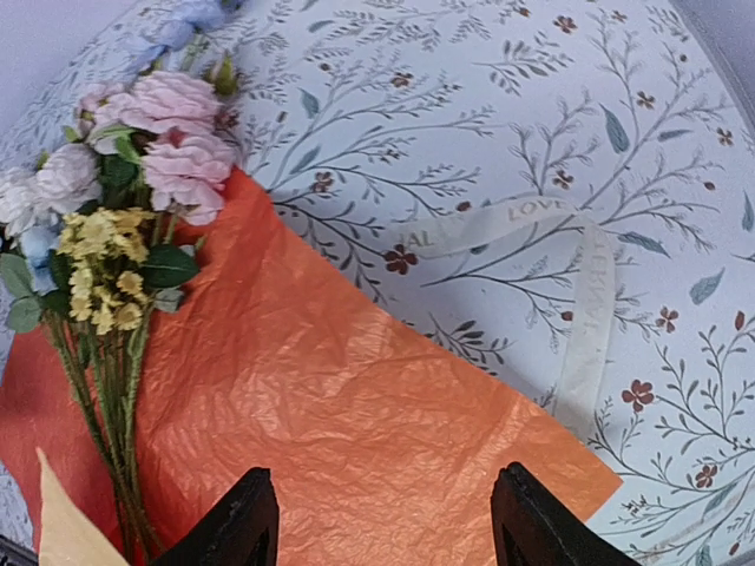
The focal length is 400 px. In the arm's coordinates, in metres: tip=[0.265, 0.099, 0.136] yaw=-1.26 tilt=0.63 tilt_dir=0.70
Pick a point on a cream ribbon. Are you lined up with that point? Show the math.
Cream ribbon: pixel (450, 235)
Where the gripper would land, going straight down: (441, 408)
Offset right in the image ≈ 0.007 m
Offset up in the image ≈ 0.096 m
Image right, in the arm's axes = (cos(yaw), sin(yaw)) = (cos(-1.26), sin(-1.26)) = (0.306, -0.952)
Image up, in the arm's axes = (-sin(yaw), cos(yaw)) = (0.952, 0.306)
Move = offset right · image right + offset up · image up = 0.007 · (0.306, -0.952) + 0.096 · (0.952, 0.306) = (0.094, 0.023) m
Target = tip + move = (0.265, 0.099) + (0.094, 0.023) = (0.359, 0.122) m
Distance to move = √(0.094² + 0.023²) = 0.097 m
Lined up (within 0.02 m)? 0.097 ≥ 0.02, so no
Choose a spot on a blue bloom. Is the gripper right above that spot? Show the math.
Blue bloom: pixel (38, 241)
Where the gripper would land, going straight down: (441, 408)
Offset right in the image ≈ -0.316 m
Offset up in the image ≈ 0.114 m
Image right, in the arm's axes = (cos(yaw), sin(yaw)) = (cos(-1.26), sin(-1.26)) = (0.306, -0.952)
Image up, in the arm's axes = (-sin(yaw), cos(yaw)) = (0.952, 0.306)
Move = offset right · image right + offset up · image up = -0.316 · (0.306, -0.952) + 0.114 · (0.952, 0.306) = (0.012, 0.336) m
Target = tip + move = (0.265, 0.099) + (0.012, 0.336) = (0.277, 0.435) m
Distance to move = √(0.012² + 0.336²) = 0.336 m
Lined up (within 0.02 m)? 0.336 ≥ 0.02, so no
